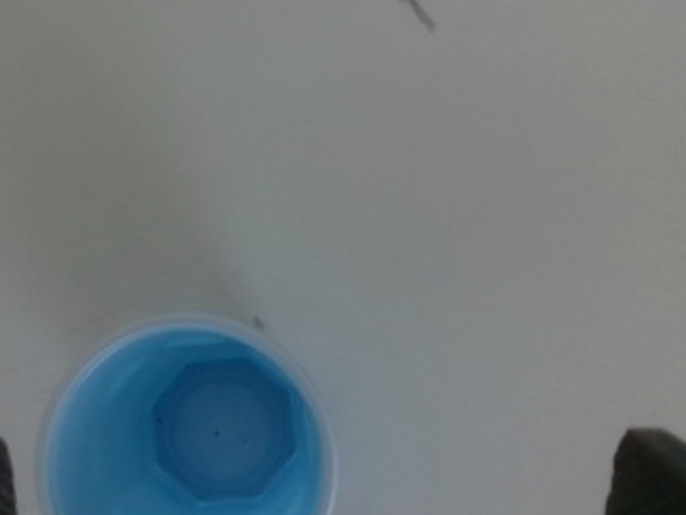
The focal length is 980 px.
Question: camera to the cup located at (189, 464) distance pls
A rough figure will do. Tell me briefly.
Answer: The camera sees the cup located at (189, 464) at a depth of 0.32 metres.

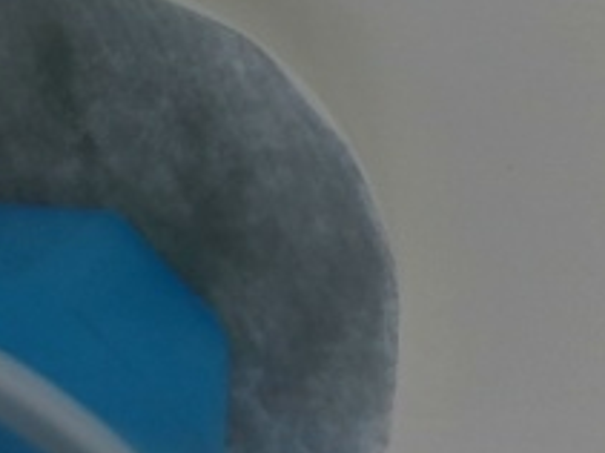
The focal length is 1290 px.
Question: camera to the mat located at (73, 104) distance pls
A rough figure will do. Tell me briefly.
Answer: The camera sees the mat located at (73, 104) at a depth of 0.15 metres.

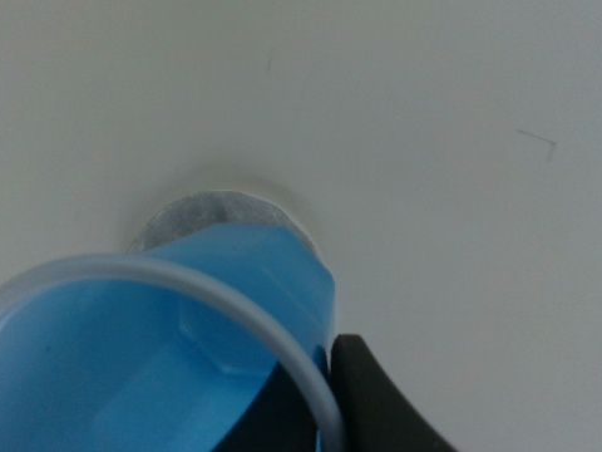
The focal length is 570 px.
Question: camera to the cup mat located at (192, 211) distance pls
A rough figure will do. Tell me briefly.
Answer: The camera sees the cup mat located at (192, 211) at a depth of 0.23 metres.

